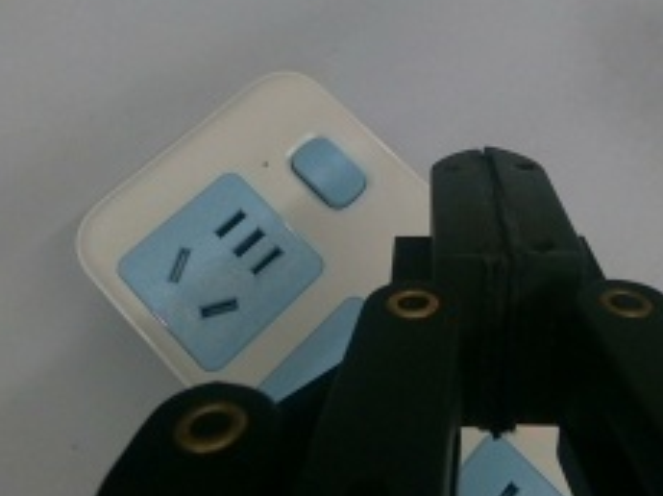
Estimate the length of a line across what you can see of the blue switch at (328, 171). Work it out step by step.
Physical size ≈ 1.9 cm
Edges: (301, 144), (354, 197)
Size in the image = √((354 - 301)² + (197 - 144)²) = 75 px
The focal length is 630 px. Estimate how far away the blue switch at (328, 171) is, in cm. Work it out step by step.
Depth = focal length · physical size / size in the image = 630 · 1.9 / 75 = 16.0 cm
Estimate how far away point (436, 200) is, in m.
0.092
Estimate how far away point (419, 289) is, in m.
0.075
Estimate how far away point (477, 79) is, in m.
0.201
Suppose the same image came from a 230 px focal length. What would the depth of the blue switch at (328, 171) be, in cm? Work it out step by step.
Depth = focal length · physical size / size in the image = 230 · 1.9 / 75 = 5.8 cm
